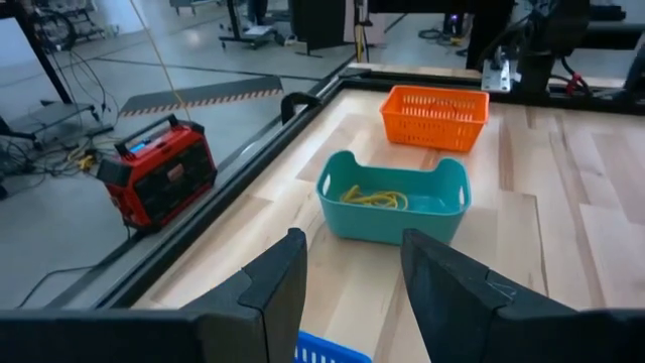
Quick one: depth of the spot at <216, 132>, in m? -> 2.469
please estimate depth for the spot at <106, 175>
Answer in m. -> 1.425
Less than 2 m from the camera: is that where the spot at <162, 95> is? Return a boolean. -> false
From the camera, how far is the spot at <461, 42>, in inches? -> 153.0
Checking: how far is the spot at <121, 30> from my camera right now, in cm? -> 499.8
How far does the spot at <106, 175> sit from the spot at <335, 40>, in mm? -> 2932
